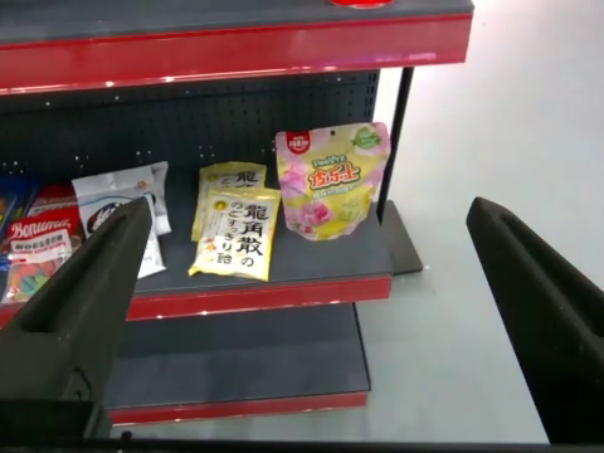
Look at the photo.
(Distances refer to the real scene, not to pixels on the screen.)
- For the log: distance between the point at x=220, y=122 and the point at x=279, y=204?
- 193mm.
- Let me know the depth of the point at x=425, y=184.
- 1455mm.
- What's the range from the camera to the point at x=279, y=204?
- 776mm.
